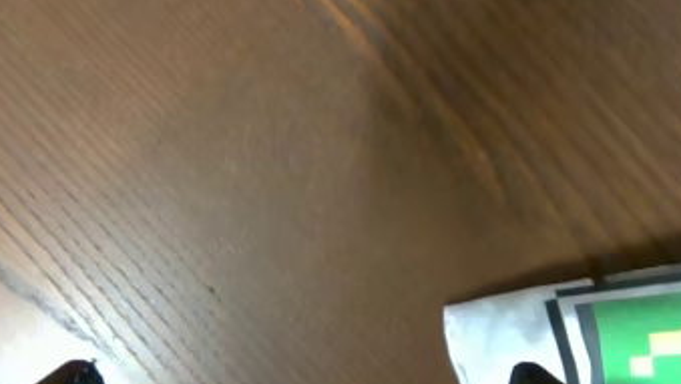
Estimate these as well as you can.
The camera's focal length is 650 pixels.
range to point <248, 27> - 0.310 metres
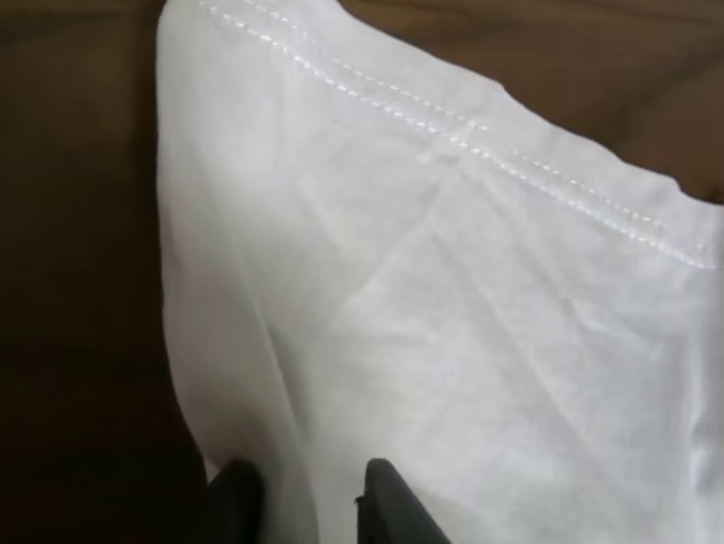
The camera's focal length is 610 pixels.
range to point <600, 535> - 0.133 metres
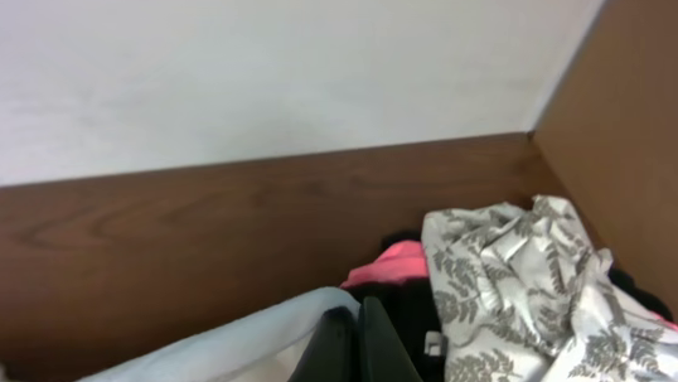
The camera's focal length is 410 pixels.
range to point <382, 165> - 0.745 metres
